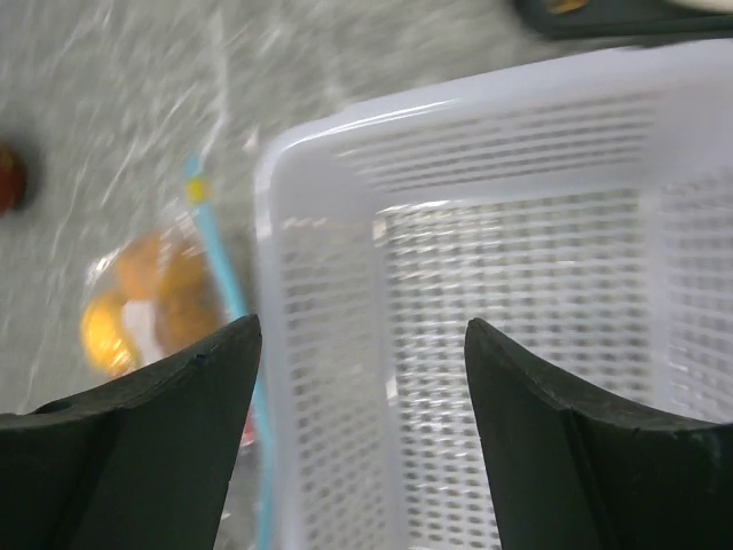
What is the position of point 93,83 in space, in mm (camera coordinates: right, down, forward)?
(-293, -197, 462)

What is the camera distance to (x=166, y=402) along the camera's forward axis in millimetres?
87

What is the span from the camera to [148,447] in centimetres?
8.0

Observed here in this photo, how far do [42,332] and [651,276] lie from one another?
610mm

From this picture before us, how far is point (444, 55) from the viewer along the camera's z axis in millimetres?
326

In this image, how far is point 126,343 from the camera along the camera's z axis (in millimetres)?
355

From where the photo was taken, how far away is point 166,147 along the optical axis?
1.410 feet

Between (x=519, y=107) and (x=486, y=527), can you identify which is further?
(x=486, y=527)

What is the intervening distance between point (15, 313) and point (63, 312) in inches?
3.45

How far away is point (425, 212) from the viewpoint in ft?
1.091

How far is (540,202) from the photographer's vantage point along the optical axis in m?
0.303

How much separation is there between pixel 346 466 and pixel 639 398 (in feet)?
0.656

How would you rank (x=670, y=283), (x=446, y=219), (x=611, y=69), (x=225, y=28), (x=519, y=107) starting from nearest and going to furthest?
(x=611, y=69) → (x=519, y=107) → (x=670, y=283) → (x=446, y=219) → (x=225, y=28)

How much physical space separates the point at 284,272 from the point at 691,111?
226mm

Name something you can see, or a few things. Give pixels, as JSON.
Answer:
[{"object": "zipper", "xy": [225, 281]}]

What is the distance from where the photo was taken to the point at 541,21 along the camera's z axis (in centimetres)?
29.6

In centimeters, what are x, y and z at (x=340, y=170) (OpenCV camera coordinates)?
(-2.2, -6.5, 28.4)

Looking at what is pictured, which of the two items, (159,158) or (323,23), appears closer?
(323,23)
